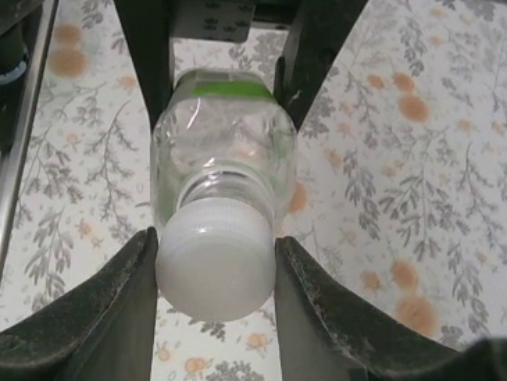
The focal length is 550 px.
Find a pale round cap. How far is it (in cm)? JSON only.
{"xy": [215, 263], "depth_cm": 14.8}
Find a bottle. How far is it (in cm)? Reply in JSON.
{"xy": [222, 150], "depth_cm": 18.7}
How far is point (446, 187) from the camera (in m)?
0.609
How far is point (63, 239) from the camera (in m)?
0.482
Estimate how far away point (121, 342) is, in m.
0.091
